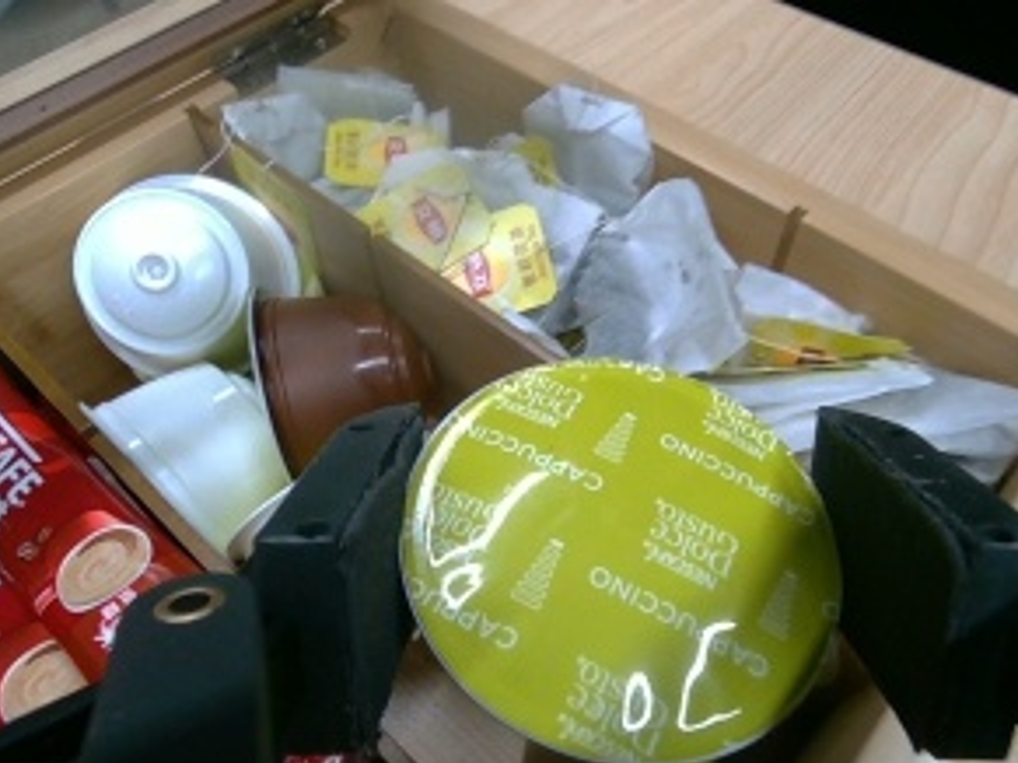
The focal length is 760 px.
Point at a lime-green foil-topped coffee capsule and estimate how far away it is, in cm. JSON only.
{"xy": [620, 572], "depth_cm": 7.4}
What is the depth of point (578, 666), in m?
0.07
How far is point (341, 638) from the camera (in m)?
0.07
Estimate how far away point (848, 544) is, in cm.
8.3
